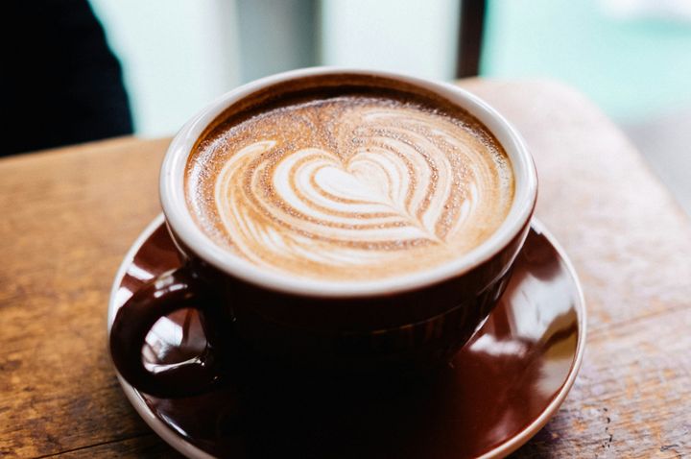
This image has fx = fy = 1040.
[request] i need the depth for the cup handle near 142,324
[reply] 26.6 centimetres
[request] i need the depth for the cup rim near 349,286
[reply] 25.9 centimetres
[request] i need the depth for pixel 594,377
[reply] 32.0 centimetres
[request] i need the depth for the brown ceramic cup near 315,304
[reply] 26.0 centimetres
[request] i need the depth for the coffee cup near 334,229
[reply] 29.2 centimetres
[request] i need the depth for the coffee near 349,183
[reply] 31.2 centimetres
